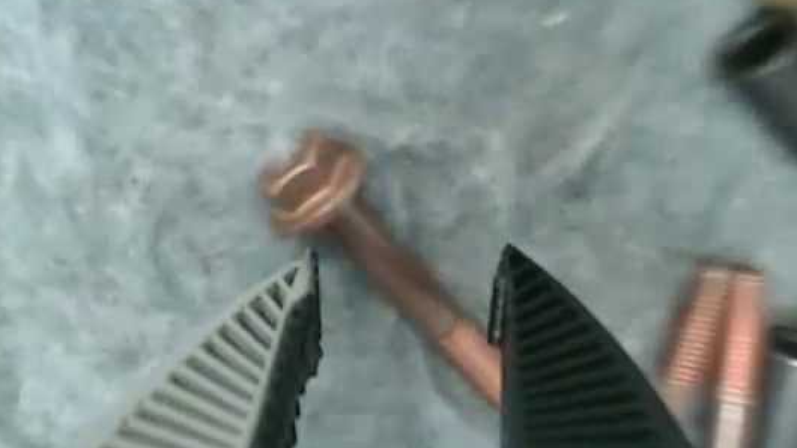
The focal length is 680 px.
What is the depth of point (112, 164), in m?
0.124
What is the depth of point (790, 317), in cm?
15.2
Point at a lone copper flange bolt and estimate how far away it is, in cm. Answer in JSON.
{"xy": [361, 232], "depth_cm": 12.6}
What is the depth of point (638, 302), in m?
0.144
